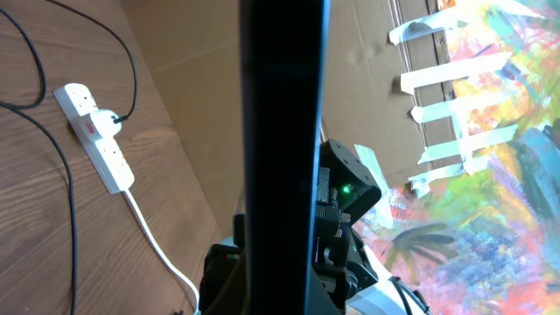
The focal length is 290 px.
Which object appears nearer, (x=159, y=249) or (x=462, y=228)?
(x=159, y=249)

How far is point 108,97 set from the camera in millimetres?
619

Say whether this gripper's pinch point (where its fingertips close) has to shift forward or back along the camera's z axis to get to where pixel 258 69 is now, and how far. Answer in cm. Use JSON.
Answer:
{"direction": "back", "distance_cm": 4.9}

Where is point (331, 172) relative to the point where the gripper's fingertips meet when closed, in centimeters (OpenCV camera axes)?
(4.4, -2.1, 14.7)

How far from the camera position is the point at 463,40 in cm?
84.2

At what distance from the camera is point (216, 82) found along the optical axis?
34.12 inches

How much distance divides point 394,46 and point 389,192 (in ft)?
1.538

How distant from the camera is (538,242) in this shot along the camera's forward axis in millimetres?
1023

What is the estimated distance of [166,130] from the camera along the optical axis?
836 millimetres

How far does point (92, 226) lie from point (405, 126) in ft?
2.844

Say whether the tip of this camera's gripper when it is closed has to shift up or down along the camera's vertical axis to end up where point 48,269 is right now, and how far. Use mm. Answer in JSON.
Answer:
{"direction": "down", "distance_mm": 114}

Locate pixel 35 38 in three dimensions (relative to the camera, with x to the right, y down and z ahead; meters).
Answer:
(-0.415, -0.203, 0.476)

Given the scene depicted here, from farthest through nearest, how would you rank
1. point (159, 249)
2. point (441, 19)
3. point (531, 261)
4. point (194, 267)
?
point (531, 261), point (441, 19), point (194, 267), point (159, 249)

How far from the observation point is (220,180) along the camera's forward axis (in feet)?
3.114

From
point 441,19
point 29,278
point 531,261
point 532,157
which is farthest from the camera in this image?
point 531,261

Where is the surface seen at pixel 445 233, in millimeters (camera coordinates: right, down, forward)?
(599, 272, 1024)

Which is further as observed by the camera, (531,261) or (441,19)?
(531,261)

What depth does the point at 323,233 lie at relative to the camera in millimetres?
169

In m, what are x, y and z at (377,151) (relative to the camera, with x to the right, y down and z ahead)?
(0.318, -0.021, 0.932)

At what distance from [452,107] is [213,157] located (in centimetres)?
78.4

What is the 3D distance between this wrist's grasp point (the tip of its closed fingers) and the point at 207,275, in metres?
0.105

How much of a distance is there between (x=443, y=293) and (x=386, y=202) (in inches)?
18.53

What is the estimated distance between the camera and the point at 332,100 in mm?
883

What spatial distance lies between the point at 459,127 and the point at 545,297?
2.536ft

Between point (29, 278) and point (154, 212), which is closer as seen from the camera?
point (29, 278)

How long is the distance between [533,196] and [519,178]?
8.9cm

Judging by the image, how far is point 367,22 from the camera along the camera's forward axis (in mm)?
827
